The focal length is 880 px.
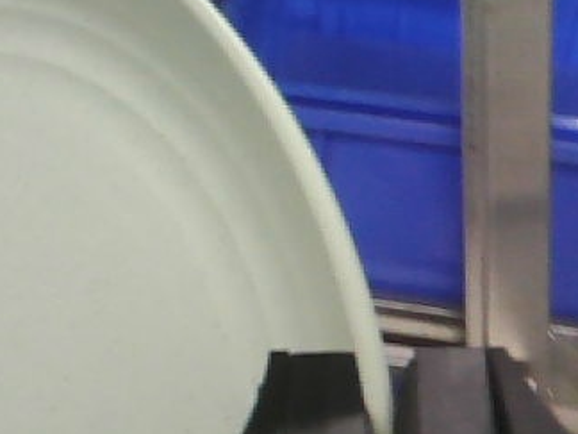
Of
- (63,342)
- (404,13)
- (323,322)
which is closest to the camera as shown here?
(323,322)

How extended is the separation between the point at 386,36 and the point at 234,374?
0.859 m

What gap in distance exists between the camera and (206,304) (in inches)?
6.18

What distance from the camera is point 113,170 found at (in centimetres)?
16.7

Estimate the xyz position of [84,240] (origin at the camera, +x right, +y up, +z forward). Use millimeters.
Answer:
(-38, -4, 171)

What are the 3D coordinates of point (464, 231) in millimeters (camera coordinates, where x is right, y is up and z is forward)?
(139, -12, 689)

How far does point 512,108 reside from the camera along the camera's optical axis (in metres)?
0.585

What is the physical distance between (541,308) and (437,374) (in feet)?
1.774

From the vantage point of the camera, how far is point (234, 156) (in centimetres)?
14.8

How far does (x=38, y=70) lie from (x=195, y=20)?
4.8 centimetres

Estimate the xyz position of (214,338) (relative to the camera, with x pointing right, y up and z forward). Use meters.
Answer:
(-0.013, -0.021, 0.156)

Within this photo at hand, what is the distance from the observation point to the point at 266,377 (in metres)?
0.111

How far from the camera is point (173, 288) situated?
160mm

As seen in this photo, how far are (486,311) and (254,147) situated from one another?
51.5 cm

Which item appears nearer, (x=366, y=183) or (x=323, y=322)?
(x=323, y=322)

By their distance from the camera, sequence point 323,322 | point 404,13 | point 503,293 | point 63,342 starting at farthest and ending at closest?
point 404,13
point 503,293
point 63,342
point 323,322

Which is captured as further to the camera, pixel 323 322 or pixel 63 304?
pixel 63 304

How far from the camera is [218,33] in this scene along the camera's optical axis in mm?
138

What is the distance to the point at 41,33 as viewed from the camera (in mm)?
171

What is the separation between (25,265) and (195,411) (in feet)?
0.153

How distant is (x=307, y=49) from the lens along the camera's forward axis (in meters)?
0.954

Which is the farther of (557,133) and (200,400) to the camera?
(557,133)
